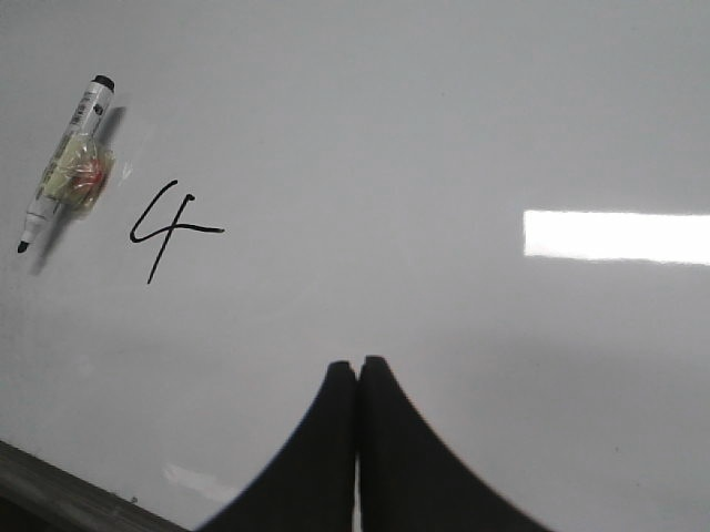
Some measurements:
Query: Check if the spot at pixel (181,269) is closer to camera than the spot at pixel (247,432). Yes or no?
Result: No
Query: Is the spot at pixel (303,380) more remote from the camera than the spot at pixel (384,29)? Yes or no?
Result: No
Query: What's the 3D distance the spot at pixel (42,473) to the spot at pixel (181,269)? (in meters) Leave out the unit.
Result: 0.127
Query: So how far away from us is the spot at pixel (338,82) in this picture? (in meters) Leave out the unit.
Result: 0.320
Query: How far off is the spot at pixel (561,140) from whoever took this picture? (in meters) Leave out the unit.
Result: 0.247
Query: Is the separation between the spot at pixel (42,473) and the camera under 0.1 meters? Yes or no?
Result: No
